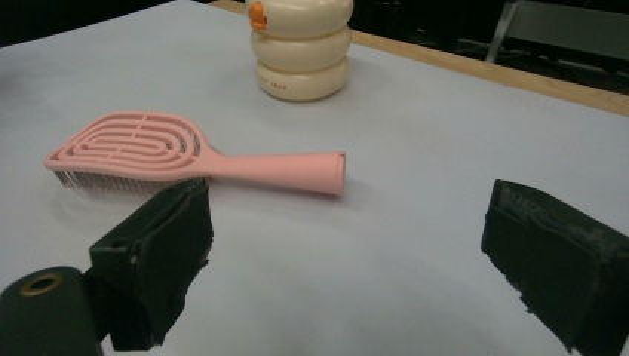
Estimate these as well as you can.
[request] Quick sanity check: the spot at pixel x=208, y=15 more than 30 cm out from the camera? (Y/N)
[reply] Y.
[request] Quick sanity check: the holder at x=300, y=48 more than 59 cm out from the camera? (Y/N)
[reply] N.
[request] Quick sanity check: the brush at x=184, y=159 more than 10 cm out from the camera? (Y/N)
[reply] Y.
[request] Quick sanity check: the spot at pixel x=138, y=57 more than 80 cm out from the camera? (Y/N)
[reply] N.
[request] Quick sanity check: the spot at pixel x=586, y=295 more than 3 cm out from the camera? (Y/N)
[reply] Y.
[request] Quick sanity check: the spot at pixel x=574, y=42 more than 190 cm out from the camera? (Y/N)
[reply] N.
